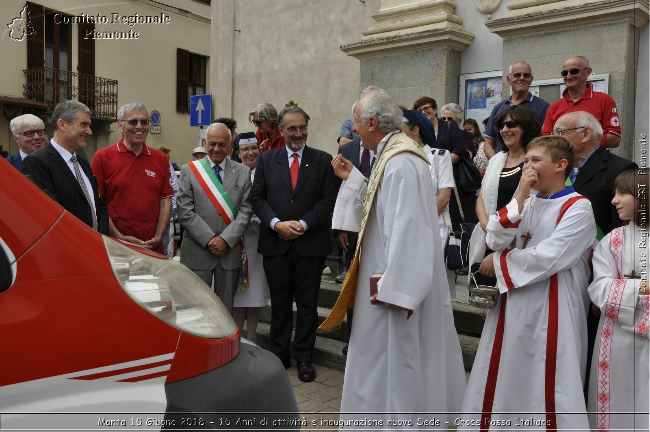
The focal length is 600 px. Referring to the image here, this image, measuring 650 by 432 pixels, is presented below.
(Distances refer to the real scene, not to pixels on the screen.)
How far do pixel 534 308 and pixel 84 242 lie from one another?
235 centimetres

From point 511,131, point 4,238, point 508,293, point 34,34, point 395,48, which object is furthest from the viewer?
point 34,34

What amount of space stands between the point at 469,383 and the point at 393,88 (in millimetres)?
6239

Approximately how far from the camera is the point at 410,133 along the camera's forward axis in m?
5.04

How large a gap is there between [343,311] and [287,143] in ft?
6.70

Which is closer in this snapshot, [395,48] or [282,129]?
[282,129]

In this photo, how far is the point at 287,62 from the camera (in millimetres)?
13047

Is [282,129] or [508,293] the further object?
[282,129]

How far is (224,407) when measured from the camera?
213cm

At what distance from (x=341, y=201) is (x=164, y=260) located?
1.79 metres

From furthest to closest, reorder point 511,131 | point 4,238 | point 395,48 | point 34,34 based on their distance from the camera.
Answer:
point 34,34 > point 395,48 > point 511,131 > point 4,238

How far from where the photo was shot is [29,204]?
194 cm

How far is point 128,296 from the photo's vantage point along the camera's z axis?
6.60 feet

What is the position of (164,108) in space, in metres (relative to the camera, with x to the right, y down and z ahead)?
(-6.77, -4.54, 25.39)

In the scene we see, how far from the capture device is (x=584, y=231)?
3180 millimetres

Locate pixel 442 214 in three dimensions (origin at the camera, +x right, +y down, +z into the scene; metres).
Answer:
(0.99, -0.01, 5.06)

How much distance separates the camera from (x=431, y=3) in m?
8.44

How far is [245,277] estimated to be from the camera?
545 centimetres

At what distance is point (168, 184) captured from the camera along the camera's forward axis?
210 inches

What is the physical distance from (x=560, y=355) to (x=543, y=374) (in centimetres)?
14

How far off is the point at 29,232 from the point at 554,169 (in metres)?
2.61

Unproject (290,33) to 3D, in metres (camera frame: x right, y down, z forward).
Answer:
(-0.74, -3.92, 12.91)

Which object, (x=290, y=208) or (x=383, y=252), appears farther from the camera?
(x=290, y=208)
